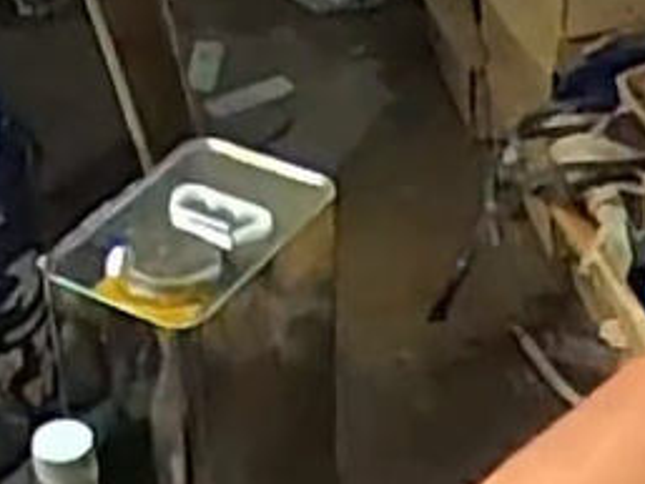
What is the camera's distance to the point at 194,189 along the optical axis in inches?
35.93

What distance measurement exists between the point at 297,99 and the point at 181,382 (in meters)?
0.54

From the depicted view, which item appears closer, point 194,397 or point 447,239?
point 194,397

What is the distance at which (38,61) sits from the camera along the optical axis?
5.134 feet

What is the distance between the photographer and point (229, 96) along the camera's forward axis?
4.676 feet

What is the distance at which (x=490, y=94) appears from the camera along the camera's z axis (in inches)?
51.79

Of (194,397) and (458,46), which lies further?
(458,46)

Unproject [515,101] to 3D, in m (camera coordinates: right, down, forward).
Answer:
(0.156, -0.114, 1.308)

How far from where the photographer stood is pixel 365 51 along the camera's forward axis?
1448 millimetres

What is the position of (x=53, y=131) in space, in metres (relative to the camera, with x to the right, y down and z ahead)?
(-0.274, -0.113, 1.617)

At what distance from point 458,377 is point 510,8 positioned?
255mm

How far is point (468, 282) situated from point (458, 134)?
0.835 ft

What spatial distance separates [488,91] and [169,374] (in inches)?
19.23

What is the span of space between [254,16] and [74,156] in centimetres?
23.8

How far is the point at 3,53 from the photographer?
5.143 feet

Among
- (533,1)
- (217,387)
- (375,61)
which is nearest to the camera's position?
(217,387)

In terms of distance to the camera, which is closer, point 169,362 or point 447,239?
point 169,362

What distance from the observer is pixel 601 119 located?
1.08 m

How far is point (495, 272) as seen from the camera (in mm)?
1117

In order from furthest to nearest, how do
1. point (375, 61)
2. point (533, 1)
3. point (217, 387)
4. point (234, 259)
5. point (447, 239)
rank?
point (375, 61) > point (447, 239) > point (533, 1) > point (217, 387) > point (234, 259)

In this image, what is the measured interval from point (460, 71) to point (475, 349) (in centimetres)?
29.6

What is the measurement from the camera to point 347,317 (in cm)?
111.1

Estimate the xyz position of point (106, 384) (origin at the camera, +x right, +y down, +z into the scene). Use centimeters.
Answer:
(-12.5, 8.3, 91.9)
